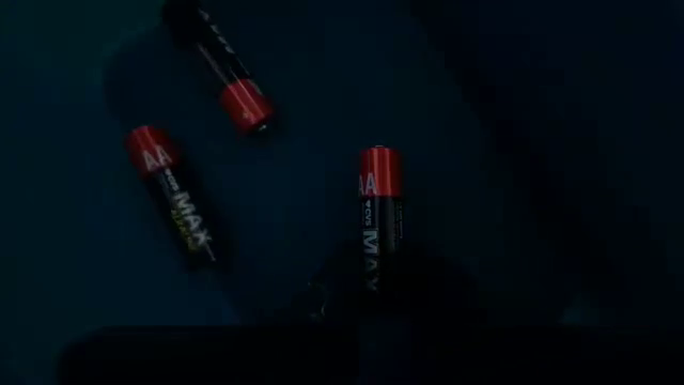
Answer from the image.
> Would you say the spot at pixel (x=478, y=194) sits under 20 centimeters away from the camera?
yes
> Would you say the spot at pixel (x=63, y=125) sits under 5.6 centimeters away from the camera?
no
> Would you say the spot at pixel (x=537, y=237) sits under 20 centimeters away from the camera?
yes
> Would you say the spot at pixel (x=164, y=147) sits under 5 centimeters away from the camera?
no
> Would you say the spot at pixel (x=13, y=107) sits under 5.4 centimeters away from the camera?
no
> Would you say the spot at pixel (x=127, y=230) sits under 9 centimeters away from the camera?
no
